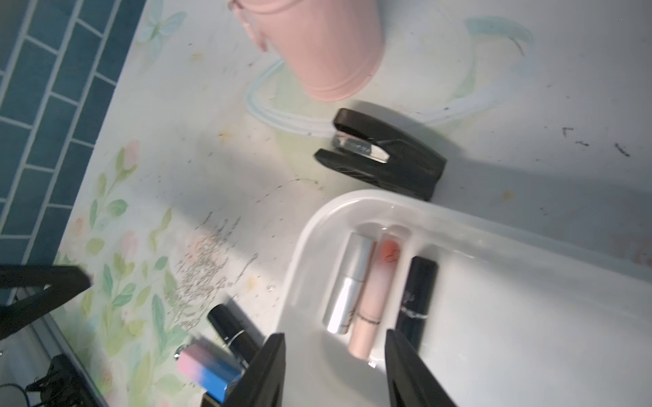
camera range to the spot at pixel (93, 23) ... 40 cm
point-to-point distance the spot at pixel (254, 59)–the spot at pixel (224, 68) ... 5 cm
the spot at pixel (152, 180) depth value ... 33 cm
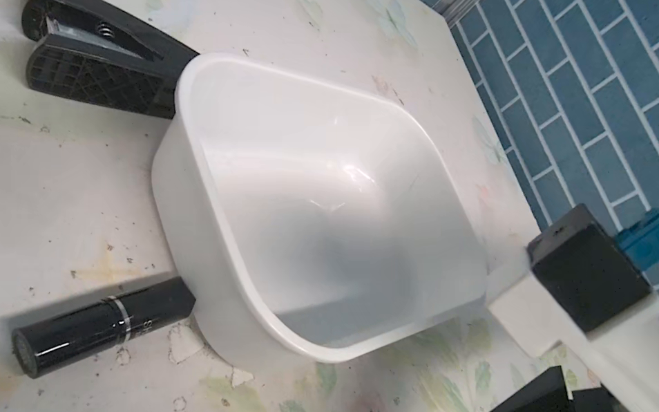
camera range to the spot at pixel (523, 266) ... 17 cm
point-to-point distance the spot at pixel (8, 155)–the spot at pixel (523, 266) ... 23 cm
the spot at pixel (8, 155) depth value ... 22 cm
